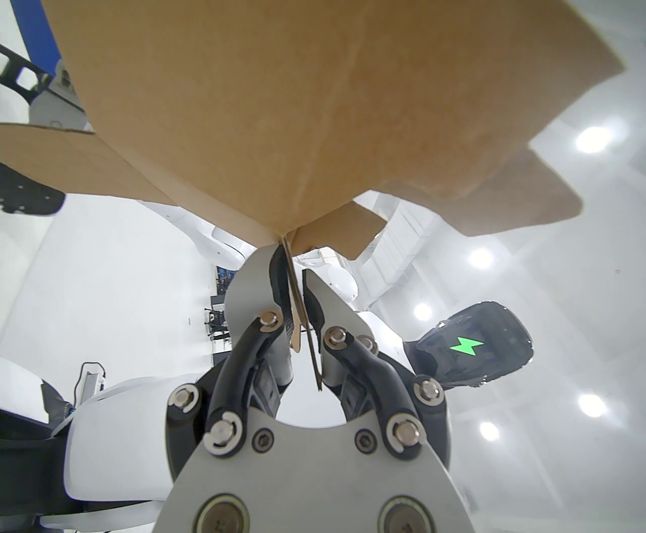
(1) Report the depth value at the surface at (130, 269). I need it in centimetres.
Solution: 236.5 cm
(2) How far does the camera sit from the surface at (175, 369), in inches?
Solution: 121.9 in
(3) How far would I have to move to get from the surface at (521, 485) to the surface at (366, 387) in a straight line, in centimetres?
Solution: 535.7 cm
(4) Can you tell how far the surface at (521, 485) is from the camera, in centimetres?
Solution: 318.1 cm
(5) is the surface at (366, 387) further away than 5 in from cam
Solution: no
